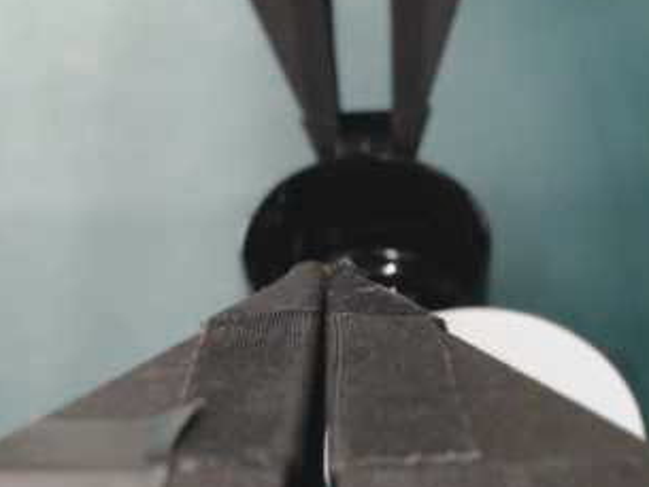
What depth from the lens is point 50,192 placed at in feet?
1.661

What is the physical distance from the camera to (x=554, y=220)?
48.2cm

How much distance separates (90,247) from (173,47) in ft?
0.353

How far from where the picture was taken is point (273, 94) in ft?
1.752

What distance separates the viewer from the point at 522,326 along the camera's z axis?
0.364 meters

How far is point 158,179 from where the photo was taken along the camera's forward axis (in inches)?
19.96

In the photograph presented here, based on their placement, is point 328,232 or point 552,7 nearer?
point 328,232

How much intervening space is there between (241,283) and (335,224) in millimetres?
51

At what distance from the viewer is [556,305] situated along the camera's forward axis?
1.499 feet

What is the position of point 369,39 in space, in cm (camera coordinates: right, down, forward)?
(1.8, -8.1, 55.1)

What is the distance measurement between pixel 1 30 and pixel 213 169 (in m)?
0.124

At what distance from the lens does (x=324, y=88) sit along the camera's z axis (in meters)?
0.401

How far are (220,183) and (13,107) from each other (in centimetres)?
9.4

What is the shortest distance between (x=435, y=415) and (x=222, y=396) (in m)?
0.016

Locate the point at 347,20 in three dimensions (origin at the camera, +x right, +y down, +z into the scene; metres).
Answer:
(0.010, -0.090, 0.560)

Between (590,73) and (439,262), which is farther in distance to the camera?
(590,73)

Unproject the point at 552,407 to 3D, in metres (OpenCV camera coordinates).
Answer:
(0.016, 0.011, 0.096)

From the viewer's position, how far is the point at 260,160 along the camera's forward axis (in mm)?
511

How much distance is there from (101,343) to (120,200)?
0.212ft

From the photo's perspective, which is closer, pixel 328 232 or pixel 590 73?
pixel 328 232

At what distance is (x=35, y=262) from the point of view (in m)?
0.484
